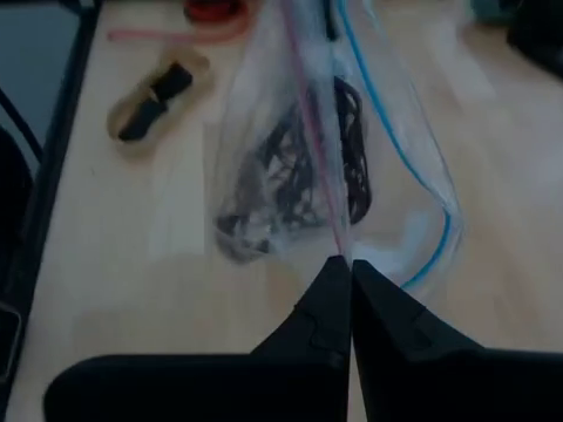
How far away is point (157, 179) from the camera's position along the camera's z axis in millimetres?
329

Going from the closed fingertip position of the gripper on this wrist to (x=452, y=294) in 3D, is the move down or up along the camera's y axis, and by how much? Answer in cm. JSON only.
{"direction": "down", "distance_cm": 4.1}

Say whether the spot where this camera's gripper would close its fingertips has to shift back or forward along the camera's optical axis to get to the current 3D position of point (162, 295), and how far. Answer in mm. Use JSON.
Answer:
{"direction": "forward", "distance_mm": 164}

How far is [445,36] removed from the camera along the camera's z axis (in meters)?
0.439

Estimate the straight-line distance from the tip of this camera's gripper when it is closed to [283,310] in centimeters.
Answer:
16.4

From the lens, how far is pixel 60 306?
270 mm

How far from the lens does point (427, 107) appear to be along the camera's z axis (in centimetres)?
37.2

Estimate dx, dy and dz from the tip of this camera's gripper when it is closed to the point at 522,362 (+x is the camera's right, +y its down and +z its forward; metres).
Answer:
(0.003, -0.005, -0.075)

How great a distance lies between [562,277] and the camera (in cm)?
26.9

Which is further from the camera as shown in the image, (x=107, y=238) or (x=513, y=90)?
(x=513, y=90)

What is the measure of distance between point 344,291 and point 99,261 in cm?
25.4

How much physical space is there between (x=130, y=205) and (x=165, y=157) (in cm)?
5.4

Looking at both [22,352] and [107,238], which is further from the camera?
[107,238]

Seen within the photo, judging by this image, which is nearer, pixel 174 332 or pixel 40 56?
pixel 174 332

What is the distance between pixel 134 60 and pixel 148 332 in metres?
0.299

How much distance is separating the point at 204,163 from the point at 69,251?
0.123 m

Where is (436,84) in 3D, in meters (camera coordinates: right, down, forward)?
(0.165, -0.134, 0.391)

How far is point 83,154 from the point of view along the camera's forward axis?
347 mm

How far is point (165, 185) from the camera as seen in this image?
1.068 ft

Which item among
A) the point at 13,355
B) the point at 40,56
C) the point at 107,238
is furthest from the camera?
the point at 40,56

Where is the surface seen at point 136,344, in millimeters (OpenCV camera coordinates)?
(-94, 87, 254)

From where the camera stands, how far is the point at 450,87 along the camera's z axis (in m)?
0.389

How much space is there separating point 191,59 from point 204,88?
0.036 m

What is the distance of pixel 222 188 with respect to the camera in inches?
12.70

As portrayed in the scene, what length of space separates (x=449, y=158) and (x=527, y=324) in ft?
0.501

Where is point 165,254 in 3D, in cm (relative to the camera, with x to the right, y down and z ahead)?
(-8.5, 3.3, 29.0)

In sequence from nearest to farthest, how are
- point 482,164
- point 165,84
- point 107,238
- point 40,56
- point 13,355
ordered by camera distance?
point 13,355
point 107,238
point 482,164
point 165,84
point 40,56
